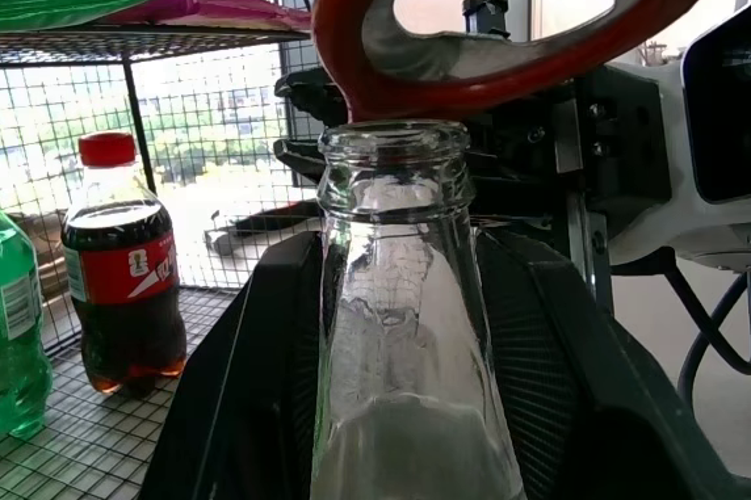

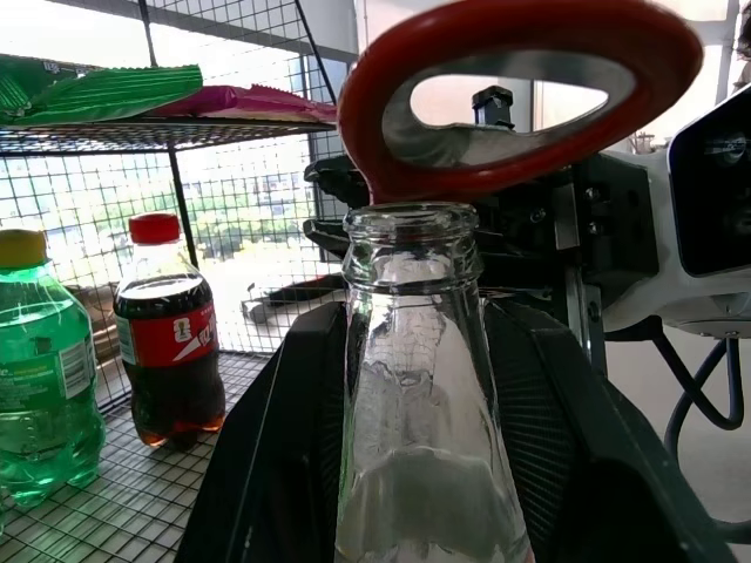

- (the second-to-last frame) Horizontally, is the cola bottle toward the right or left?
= left
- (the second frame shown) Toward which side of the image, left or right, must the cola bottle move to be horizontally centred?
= right
